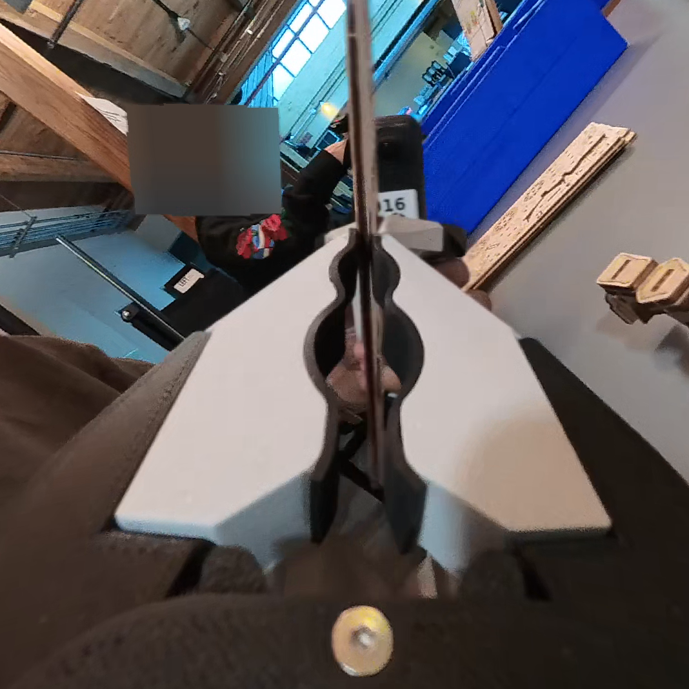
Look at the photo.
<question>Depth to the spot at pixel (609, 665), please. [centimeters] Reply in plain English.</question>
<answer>In this image, the depth of the spot at pixel (609, 665) is roughly 5.1 centimeters.</answer>
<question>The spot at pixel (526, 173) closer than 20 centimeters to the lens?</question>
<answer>no</answer>
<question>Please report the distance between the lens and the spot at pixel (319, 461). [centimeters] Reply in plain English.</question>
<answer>Relative to the camera, the spot at pixel (319, 461) sits at a depth of 7.4 centimeters.</answer>
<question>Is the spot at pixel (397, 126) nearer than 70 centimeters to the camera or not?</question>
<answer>yes</answer>
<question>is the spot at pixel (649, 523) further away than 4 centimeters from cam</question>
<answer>yes</answer>
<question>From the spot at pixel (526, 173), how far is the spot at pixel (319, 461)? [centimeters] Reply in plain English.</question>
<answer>The distance separating the spot at pixel (526, 173) and the spot at pixel (319, 461) is roughly 55.6 centimeters.</answer>
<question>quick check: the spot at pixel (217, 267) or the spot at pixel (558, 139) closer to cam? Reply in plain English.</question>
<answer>Of the two, the spot at pixel (217, 267) and the spot at pixel (558, 139), the one nearest the camera is the spot at pixel (558, 139).</answer>
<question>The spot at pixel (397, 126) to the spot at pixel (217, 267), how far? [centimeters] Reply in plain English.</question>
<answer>Measured in 3D, the distance from the spot at pixel (397, 126) to the spot at pixel (217, 267) is 114.6 centimeters.</answer>
